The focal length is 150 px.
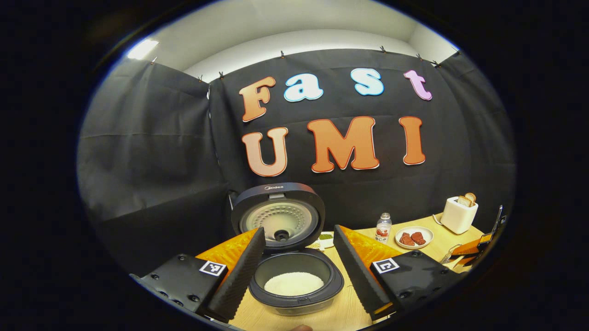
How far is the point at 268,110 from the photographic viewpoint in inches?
32.96

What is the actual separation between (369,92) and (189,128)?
1111mm

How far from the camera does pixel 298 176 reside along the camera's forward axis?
81.5 centimetres

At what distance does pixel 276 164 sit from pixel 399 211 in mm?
771

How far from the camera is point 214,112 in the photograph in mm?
964

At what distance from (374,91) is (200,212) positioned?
127.3cm

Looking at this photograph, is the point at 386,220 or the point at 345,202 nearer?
the point at 386,220

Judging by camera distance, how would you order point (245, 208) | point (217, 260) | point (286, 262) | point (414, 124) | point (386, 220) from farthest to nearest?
point (414, 124), point (386, 220), point (286, 262), point (245, 208), point (217, 260)

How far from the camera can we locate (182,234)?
0.55 metres

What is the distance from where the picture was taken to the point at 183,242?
1.739ft

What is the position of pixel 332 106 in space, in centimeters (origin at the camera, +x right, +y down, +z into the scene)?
(20.4, -36.6, 70.2)

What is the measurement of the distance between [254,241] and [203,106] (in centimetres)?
120.8

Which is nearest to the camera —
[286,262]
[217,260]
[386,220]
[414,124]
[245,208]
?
[217,260]

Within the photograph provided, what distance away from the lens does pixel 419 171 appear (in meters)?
0.56

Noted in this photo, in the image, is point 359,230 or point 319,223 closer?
point 319,223

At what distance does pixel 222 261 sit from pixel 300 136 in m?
0.76

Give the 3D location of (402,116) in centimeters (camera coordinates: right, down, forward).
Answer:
(57.1, -30.4, 57.9)

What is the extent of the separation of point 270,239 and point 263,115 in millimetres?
782

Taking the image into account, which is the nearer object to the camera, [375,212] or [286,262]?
[286,262]

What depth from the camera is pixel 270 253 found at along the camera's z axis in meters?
0.37

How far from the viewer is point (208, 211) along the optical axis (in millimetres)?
788

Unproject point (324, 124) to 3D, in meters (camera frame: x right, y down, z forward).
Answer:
(0.155, -0.251, 0.720)

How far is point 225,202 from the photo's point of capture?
969mm
